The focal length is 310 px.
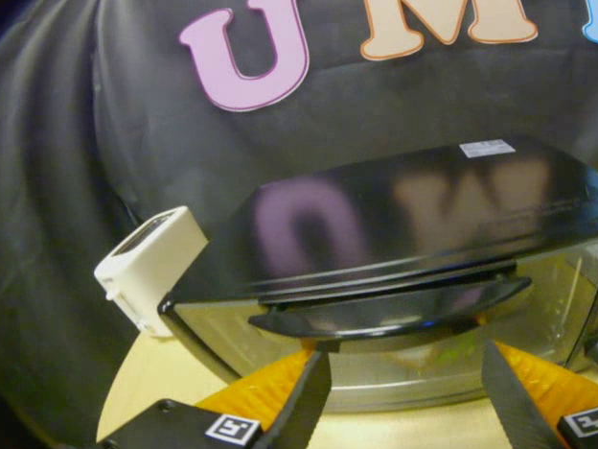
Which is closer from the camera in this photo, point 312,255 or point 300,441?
point 300,441

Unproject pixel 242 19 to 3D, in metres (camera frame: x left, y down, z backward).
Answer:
(0.164, -0.462, -0.507)

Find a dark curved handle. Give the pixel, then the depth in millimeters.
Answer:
[394, 314], 120 millimeters

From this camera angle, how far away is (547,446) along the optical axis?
4.1 cm

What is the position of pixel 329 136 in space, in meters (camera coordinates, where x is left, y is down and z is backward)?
(-0.051, -0.197, -0.599)

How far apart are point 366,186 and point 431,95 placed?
396 millimetres

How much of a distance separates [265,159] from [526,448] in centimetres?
66.6

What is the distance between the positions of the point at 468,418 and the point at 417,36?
648mm

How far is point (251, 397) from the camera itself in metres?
0.10

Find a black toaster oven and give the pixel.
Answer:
[422, 216]

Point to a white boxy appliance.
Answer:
(149, 269)

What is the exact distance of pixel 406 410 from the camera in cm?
23.5

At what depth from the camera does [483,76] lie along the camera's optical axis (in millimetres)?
455

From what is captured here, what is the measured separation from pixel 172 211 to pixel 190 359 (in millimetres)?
323

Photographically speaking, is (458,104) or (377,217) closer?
(377,217)

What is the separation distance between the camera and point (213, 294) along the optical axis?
0.588ft

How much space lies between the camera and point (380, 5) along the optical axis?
0.43m

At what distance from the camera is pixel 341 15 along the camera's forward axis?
460 mm

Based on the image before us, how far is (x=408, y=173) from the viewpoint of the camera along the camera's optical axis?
0.25 meters

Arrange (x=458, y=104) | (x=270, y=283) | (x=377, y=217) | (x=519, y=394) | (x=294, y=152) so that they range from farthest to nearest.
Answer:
(x=294, y=152), (x=458, y=104), (x=377, y=217), (x=270, y=283), (x=519, y=394)
